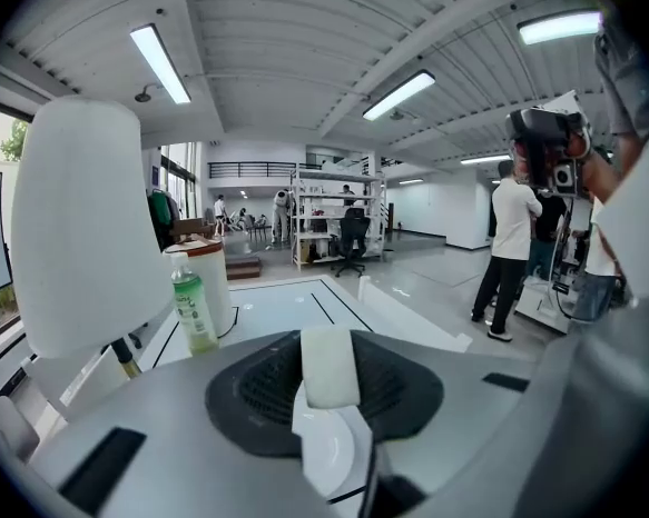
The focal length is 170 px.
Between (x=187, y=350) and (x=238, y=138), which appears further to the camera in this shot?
(x=238, y=138)

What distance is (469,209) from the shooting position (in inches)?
182.95

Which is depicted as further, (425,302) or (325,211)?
(325,211)

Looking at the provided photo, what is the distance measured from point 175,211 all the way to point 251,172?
316.3 cm

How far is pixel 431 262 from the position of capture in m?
3.78

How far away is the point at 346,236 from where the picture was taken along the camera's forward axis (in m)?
2.75

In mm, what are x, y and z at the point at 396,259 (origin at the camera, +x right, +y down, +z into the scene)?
(1777, 22, 3985)

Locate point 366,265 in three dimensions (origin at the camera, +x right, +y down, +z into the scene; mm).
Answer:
(912, 135, 3587)

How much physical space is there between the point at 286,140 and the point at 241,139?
94.4cm

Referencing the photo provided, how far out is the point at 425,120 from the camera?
7.718ft

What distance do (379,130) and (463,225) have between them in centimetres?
444.6

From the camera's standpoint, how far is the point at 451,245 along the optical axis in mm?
5432

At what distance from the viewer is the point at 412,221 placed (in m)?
6.36

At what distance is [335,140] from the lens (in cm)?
327.5

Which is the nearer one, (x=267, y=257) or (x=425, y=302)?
(x=425, y=302)

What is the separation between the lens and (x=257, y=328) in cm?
39.2

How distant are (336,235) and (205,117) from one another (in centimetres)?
320.1

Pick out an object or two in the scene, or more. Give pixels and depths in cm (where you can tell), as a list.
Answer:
- white plate (331,452)
- green bottle (193,311): 24.0 cm
- brown lid (208,245): 30.6 cm
